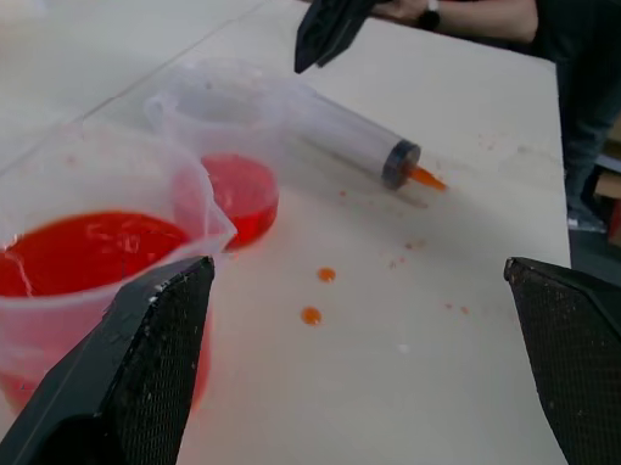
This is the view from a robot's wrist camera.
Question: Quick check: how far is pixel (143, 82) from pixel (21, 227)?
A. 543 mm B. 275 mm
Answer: B

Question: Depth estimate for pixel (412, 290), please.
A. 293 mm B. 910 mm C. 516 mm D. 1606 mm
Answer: A

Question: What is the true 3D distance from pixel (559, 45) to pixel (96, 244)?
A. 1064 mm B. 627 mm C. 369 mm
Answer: A

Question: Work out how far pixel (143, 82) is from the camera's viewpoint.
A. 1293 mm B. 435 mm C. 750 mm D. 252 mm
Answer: B

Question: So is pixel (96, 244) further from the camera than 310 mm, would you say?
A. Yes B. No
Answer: B

